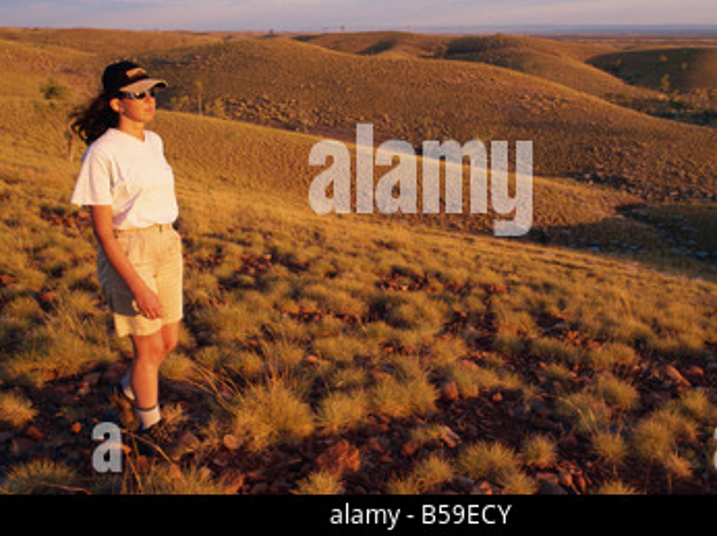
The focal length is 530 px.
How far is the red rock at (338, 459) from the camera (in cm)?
379.9
